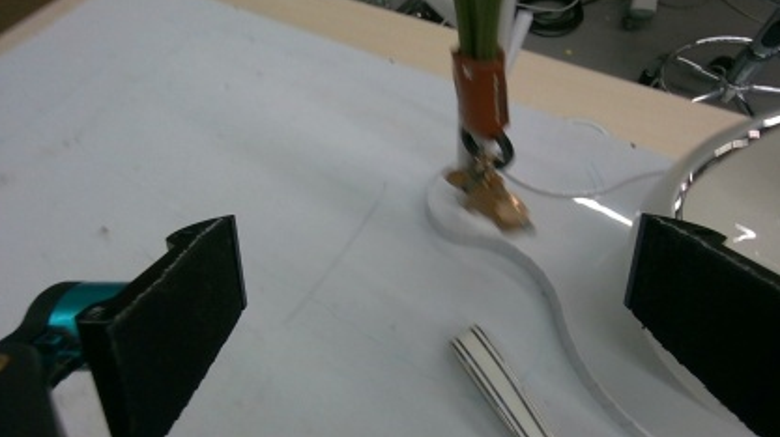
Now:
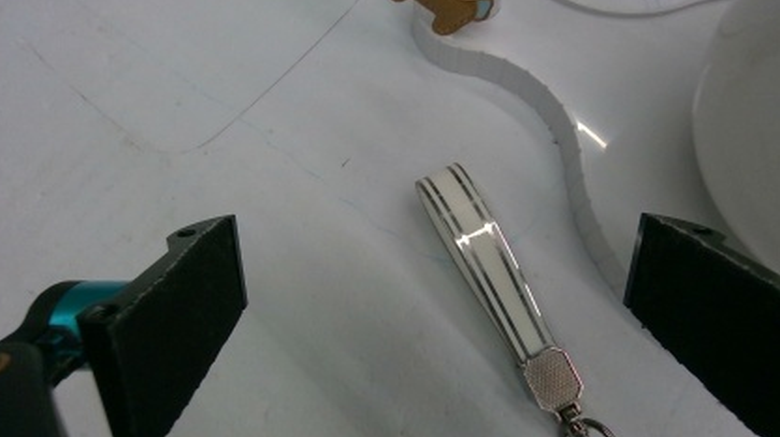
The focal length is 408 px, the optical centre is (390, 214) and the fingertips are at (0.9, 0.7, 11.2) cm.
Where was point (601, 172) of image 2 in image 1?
[579, 321]
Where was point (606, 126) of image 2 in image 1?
[578, 284]
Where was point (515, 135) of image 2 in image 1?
[513, 291]
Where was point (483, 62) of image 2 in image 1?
[483, 235]
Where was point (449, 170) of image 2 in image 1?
[472, 332]
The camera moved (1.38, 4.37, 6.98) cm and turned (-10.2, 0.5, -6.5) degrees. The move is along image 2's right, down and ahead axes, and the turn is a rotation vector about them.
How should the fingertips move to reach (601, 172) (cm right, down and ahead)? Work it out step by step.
In image 1: (579, 321)
Lens distortion: small
With the camera's turn undone = (579, 321) rotated by (10.2, -0.5, 6.5) degrees = (560, 265)
Shift in y = 265 - 172 = 93 px
Pixels from centre = 265 - 214 = 51 px
Depth = (focal length · move down - pixels from centre · move ahead) / shift = (408 · 4.37 - 51 · 6.98) / 93 = (1782.96 - 355.98) / 93 = 1426.98 / 93 = 15.3 cm
Right of the camera = (x - centre x) · depth / focal length = (601 - 390) · 15.3 / 408 = 7.9 cm
Down from the camera = (y - centre y) · depth / focal length = (172 - 214) · 15.3 / 408 = -1.6 cm
Offset = (right, down, depth) - fingertips = (7.9, -1.6, 15.3) - (0.9, 0.7, 11.2) = (7.0, -2.3, 4.1) cm
Between the fingers? no
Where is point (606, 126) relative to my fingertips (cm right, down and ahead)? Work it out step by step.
In image 1: (578, 284)
Lens distortion: small
With the camera's turn undone = (578, 284) rotated by (10.2, -0.5, 6.5) degrees = (565, 231)
Shift in y = 231 - 126 = 105 px
Pixels from centre = 231 - 214 = 17 px
Depth = (focal length · move down - pixels from centre · move ahead) / shift = (408 · 4.37 - 17 · 6.98) / 105 = (1782.96 - 118.66) / 105 = 1664.3 / 105 = 15.9 cm
Right of the camera = (x - centre x) · depth / focal length = (606 - 390) · 15.9 / 408 = 8.4 cm
Down from the camera = (y - centre y) · depth / focal length = (126 - 214) · 15.9 / 408 = -3.4 cm
Offset = (right, down, depth) - fingertips = (8.4, -3.4, 15.9) - (0.9, 0.7, 11.2) = (7.5, -4.1, 4.7) cm
Between the fingers? no
